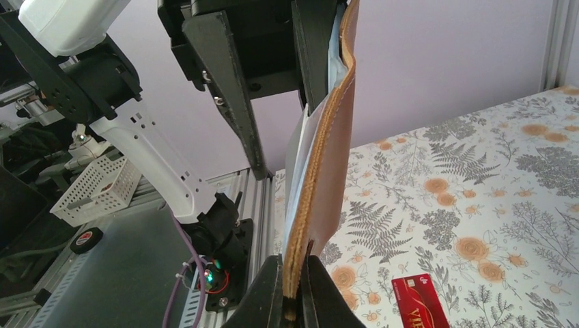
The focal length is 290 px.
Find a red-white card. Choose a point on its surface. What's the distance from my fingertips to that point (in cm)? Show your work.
Where the fingertips would meet: pixel (296, 271), depth ≈ 9.5 cm
Red-white card: pixel (415, 292), depth ≈ 40.9 cm
Forward = object depth − fingertip depth = 40.9 − 9.5 = 31.4 cm
Right of the fingertips ≈ 17.3 cm
Down from the fingertips ≈ 14.2 cm
Distance = √(forward² + right² + down²) = √(31.4² + 17.3² + 14.2²) = 38.6 cm
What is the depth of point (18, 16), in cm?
30.2
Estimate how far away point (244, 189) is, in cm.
74.9
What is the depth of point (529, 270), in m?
0.382
